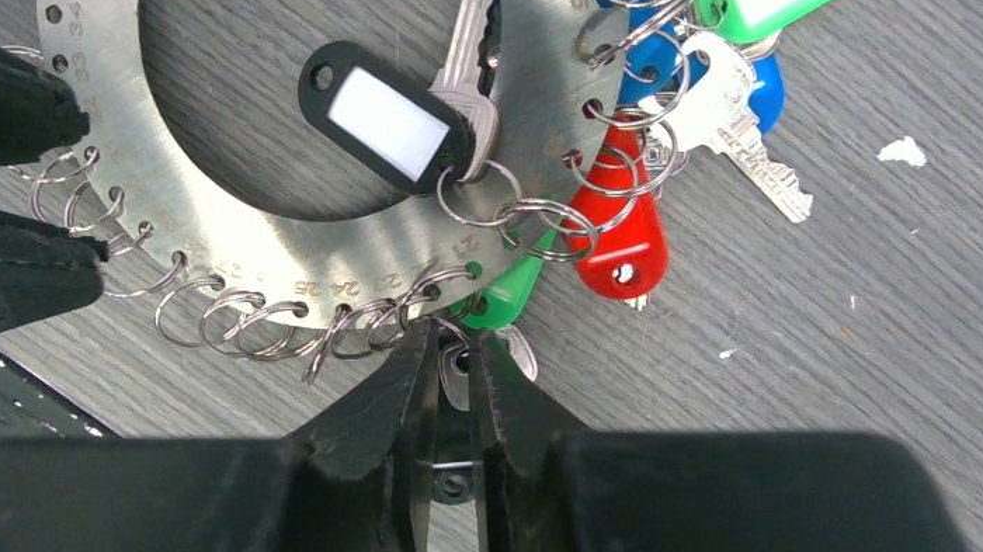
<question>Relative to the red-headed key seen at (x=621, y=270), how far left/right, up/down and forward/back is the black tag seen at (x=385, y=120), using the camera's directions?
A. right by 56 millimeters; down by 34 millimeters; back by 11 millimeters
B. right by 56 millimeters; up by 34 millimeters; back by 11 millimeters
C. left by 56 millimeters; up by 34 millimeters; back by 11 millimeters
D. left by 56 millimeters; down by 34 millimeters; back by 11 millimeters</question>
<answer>C</answer>
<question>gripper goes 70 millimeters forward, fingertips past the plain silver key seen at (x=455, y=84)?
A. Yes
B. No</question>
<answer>A</answer>
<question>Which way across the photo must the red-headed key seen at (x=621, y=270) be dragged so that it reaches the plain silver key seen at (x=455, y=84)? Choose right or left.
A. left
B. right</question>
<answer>A</answer>
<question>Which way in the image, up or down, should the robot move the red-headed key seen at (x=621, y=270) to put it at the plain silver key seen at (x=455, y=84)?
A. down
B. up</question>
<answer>B</answer>
